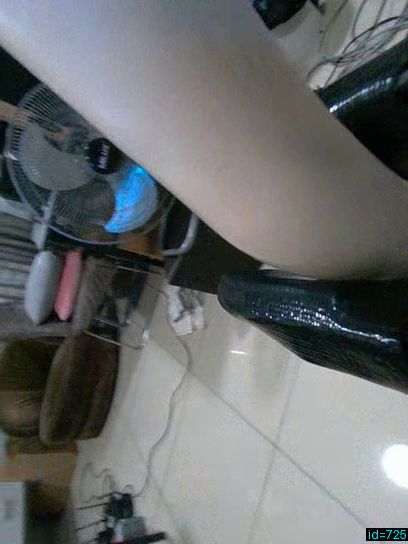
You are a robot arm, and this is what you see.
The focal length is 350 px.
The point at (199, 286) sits 1.058 m from the camera.
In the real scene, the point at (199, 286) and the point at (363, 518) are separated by 0.668 m, point to point.
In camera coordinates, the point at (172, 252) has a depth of 0.981 m.
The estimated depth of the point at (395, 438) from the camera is 0.684 m.
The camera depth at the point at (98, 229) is 0.889 m.
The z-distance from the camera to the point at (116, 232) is 0.890 m.
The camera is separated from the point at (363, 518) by 0.708 m.
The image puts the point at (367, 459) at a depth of 0.720 m.
